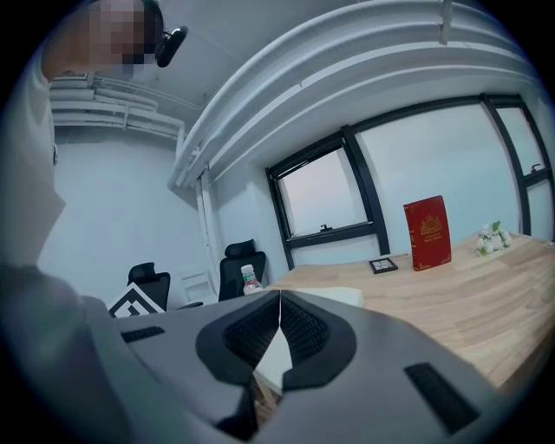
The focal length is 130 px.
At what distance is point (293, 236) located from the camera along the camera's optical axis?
136.9 cm

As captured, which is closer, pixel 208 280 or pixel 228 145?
pixel 228 145

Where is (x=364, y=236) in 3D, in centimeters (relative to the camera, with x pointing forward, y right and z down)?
(97.4, 70.1, 10.3)

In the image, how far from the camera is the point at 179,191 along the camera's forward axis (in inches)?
60.91

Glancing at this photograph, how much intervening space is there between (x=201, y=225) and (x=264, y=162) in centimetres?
104.6

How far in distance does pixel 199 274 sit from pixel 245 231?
0.944 m

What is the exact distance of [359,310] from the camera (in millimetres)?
65

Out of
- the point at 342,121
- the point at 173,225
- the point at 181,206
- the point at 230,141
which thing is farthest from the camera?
the point at 181,206

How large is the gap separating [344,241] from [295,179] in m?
0.780

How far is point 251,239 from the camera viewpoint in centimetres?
124.1

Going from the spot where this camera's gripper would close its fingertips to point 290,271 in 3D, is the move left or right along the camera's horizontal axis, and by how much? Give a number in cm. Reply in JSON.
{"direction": "right", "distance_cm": 8.3}

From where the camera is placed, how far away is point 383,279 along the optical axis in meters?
0.419

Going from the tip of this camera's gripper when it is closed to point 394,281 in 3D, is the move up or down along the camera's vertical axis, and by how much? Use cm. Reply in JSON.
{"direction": "down", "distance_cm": 16.4}

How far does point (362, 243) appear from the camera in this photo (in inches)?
38.89

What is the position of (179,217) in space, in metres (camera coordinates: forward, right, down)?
(1.480, -1.339, -0.089)

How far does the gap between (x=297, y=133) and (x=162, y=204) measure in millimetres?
1762

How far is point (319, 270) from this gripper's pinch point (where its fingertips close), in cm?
75.4

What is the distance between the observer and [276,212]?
1387mm

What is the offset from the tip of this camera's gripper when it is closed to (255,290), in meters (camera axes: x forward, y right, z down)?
(0.290, -0.074, 0.167)

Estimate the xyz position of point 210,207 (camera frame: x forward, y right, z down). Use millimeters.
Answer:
(1413, -815, -189)

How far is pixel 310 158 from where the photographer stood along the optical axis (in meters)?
1.156

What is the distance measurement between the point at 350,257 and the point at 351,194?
1.782 ft

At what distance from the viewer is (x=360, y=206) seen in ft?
3.281

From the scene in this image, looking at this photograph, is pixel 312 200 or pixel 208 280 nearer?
pixel 312 200

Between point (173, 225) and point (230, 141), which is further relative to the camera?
point (173, 225)

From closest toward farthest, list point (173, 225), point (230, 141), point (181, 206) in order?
point (230, 141), point (173, 225), point (181, 206)

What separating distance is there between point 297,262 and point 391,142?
1431 millimetres
